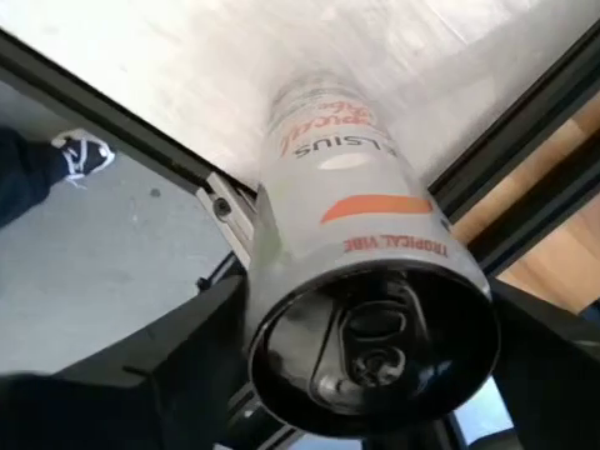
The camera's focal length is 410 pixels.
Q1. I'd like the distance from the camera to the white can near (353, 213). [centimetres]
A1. Maybe 9.5 cm.

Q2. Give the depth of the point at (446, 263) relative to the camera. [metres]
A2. Its depth is about 0.085 m.

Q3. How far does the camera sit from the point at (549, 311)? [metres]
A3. Close to 0.079 m.

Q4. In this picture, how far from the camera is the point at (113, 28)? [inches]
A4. It's about 7.7 in away.

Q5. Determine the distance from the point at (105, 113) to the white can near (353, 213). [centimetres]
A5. I'd say 17.5 cm.

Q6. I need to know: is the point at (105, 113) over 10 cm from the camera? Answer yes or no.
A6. yes

